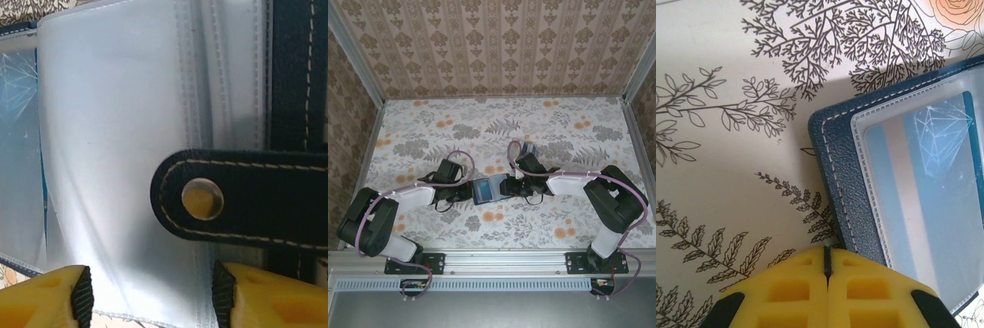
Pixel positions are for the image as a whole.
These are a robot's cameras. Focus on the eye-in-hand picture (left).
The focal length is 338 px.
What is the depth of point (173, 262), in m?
0.09
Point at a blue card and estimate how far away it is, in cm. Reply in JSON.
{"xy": [14, 108], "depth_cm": 13.1}
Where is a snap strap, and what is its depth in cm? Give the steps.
Location: (260, 203)
Edge pixels: (251, 245), (256, 151)
Span in the image = √((256 − 251)² + (245 − 151)²) = 94 px
True span ≈ 2.1 cm
Distance from the camera = focal length × true span ÷ span in the image = 338 × 2.1 ÷ 94 = 7.6 cm
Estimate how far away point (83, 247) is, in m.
0.11
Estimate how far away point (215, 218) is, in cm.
7.8
